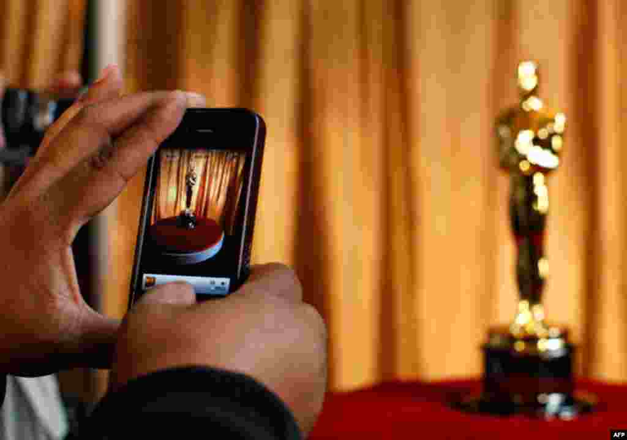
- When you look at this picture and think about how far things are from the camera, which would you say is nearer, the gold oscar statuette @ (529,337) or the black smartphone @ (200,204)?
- That would be the black smartphone.
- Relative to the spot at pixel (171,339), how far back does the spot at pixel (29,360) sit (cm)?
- Approximately 9.3cm.
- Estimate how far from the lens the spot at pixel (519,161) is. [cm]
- The spot at pixel (519,161) sits about 107.0cm away.
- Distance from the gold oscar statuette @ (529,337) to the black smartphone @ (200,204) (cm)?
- Close to 49.6cm.
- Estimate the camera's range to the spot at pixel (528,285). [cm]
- 108.9cm, roughly.
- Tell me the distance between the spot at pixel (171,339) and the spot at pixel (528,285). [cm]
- About 61.2cm apart.
